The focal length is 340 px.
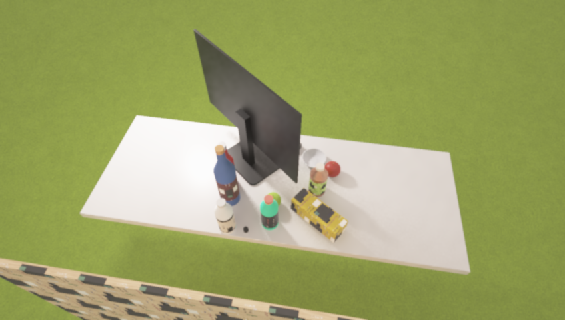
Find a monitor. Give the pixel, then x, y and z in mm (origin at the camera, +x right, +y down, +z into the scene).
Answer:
(252,117), at (-102, -148, 1182)

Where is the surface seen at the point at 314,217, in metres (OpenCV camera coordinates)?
(0.110, 0.201, 1.194)

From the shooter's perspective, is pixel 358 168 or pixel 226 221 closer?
pixel 226 221

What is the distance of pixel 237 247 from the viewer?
2.13 meters

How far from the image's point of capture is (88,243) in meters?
2.14

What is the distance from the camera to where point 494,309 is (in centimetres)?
190.5

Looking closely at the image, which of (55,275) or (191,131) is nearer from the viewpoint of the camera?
(55,275)

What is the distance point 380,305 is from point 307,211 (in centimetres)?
105.6

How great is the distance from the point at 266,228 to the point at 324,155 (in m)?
0.40

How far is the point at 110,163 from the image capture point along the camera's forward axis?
1.42 metres

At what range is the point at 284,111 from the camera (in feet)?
3.24

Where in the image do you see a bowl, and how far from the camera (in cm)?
(314, 157), 143.5 cm

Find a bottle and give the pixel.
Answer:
(318, 180)

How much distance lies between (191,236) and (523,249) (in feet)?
6.78

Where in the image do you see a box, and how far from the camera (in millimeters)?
(318, 215), 1199 millimeters

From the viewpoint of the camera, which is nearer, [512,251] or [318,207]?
[318,207]

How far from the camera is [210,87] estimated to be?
4.411 feet

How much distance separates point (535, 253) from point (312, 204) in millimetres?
1736

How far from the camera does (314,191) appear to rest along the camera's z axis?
1.29 metres

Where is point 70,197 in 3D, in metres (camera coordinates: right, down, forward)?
(-1.448, 0.258, 2.346)

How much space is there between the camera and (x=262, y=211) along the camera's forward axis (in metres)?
1.15
